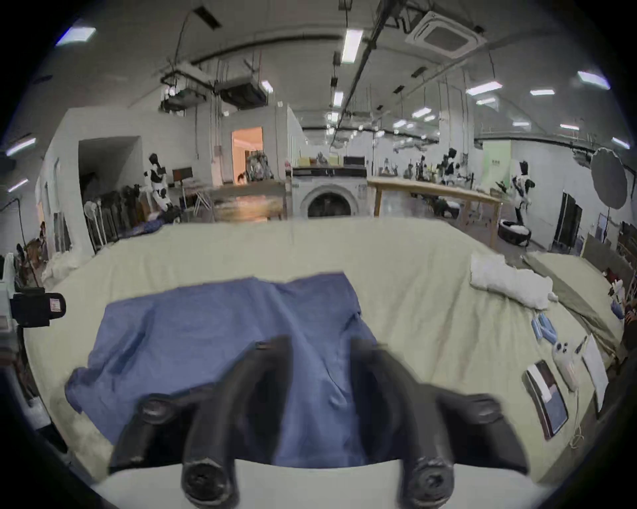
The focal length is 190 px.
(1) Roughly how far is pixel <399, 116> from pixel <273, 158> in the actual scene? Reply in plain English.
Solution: Roughly 5.58 metres.
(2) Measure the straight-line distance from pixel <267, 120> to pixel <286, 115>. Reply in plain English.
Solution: The distance is about 0.63 metres.
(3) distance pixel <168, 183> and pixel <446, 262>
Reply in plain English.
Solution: They're about 6.15 metres apart.
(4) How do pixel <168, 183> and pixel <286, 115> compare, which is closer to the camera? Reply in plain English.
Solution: Pixel <168, 183> is closer.
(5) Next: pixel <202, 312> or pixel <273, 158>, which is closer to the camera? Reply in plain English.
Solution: Pixel <202, 312>, by the look of it.
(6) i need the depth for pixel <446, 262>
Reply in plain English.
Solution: Around 0.51 metres.
